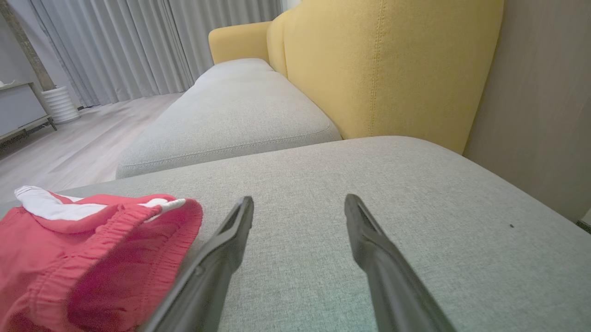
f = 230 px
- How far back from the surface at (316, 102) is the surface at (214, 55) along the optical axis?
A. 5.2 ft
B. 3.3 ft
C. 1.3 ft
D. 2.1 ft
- A
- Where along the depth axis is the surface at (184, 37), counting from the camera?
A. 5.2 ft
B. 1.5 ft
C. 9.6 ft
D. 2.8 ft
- C
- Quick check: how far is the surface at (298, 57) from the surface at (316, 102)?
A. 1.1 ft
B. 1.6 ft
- A
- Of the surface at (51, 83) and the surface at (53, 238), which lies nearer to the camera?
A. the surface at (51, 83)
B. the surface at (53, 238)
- B
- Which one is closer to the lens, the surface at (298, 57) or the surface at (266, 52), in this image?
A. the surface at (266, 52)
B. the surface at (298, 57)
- B
